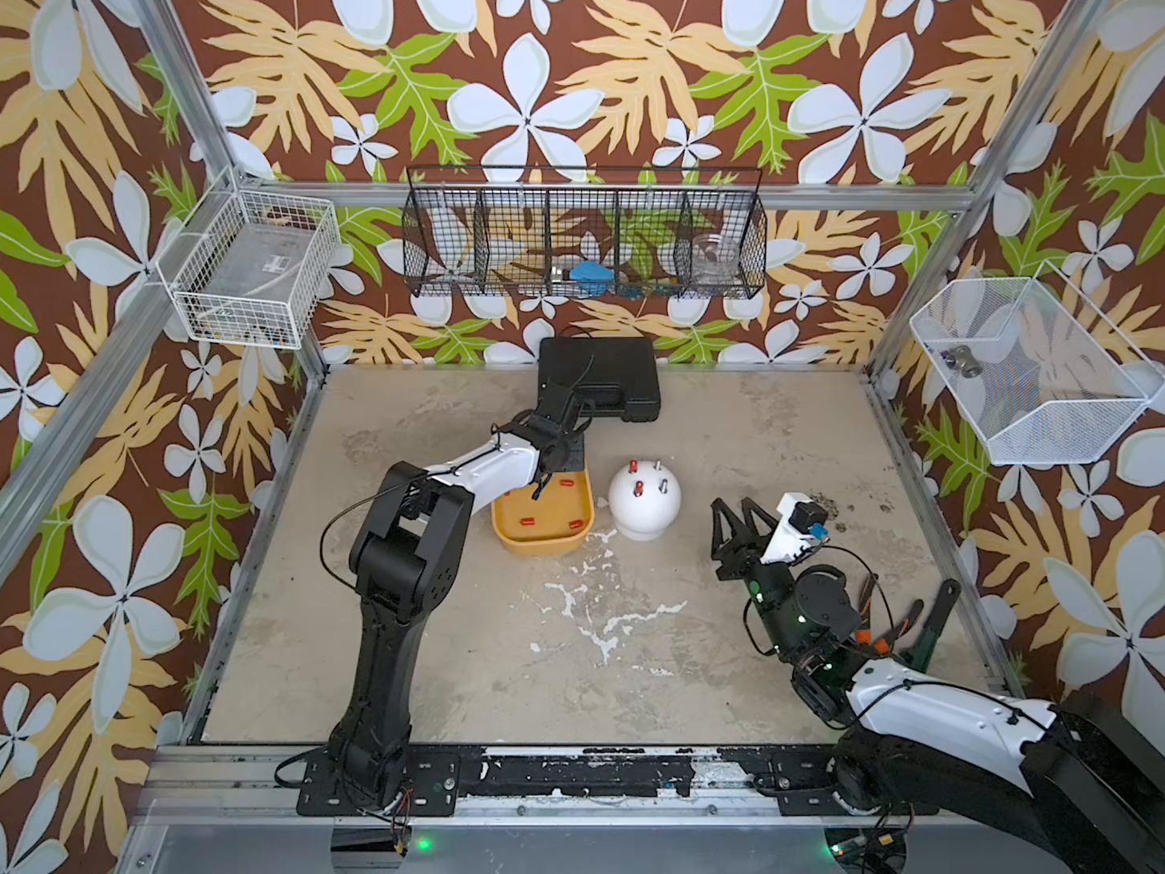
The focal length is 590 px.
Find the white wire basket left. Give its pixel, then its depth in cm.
(268, 283), 83.4 cm
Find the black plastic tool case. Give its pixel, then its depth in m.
(575, 375), 1.158 m
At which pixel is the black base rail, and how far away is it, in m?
(433, 780), 0.755 m
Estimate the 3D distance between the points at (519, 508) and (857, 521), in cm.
58.4
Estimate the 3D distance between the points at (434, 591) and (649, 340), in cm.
78.4
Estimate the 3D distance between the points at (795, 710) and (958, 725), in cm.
33.9
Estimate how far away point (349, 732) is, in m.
0.642
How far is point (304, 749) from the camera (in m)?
0.720
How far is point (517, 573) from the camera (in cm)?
93.6
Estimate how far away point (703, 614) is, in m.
0.904
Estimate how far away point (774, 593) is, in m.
0.696
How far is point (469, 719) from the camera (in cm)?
81.1
